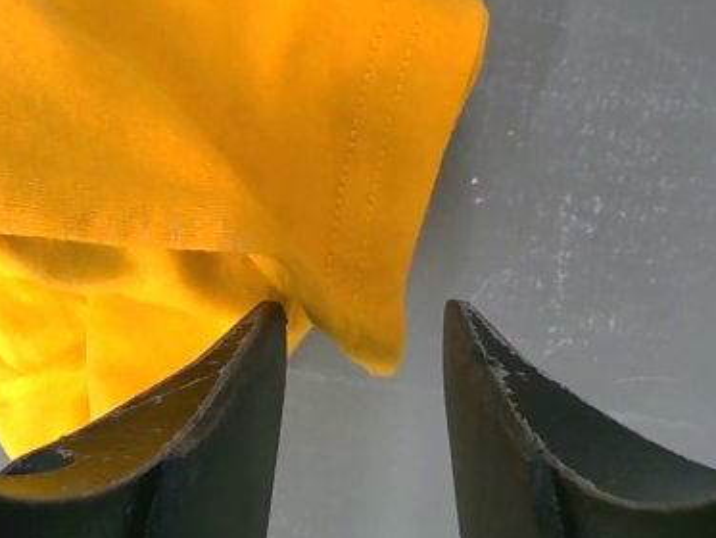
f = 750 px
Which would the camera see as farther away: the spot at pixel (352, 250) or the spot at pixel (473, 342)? The spot at pixel (352, 250).
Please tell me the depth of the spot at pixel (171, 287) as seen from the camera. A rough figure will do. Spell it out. One hundred fifty-three millimetres.
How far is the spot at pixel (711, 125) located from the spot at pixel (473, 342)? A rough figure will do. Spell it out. One hundred three millimetres.
